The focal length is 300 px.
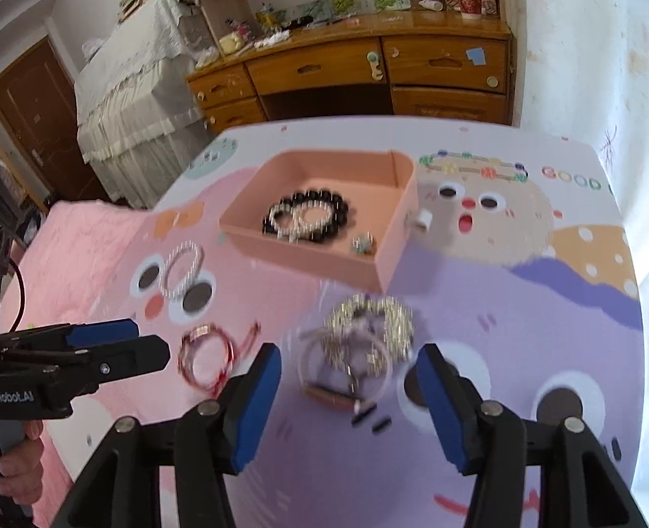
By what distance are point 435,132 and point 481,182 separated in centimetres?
11.8

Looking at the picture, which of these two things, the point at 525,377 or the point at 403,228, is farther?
the point at 403,228

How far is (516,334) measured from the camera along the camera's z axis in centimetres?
18.8

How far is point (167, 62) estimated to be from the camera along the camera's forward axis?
0.977 metres

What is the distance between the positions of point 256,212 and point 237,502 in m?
0.286

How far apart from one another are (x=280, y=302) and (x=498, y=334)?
7.36 inches

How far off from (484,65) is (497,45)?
73 mm

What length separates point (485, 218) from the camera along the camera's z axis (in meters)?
0.257

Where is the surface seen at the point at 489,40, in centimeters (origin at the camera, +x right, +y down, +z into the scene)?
(39.0, -55.8, 50.2)

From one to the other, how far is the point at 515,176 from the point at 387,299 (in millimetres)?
214

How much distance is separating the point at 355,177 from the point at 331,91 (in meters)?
0.728

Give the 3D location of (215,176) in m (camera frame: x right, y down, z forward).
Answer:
(-0.179, -0.141, 0.452)

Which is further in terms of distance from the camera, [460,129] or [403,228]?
[460,129]

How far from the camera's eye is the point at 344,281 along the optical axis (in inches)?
9.93

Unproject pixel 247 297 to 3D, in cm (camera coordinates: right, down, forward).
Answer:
(-7.5, 3.2, 28.4)

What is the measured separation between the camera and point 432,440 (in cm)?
16.6

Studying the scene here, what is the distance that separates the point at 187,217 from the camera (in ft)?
1.327

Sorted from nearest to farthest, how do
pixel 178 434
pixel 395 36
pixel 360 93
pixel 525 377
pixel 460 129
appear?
pixel 178 434
pixel 525 377
pixel 460 129
pixel 395 36
pixel 360 93

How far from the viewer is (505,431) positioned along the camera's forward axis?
0.058 m

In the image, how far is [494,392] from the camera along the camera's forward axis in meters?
0.170

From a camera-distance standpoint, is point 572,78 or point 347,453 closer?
point 347,453

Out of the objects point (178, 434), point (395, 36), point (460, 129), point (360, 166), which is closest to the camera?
point (178, 434)

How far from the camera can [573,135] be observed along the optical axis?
12.41 inches
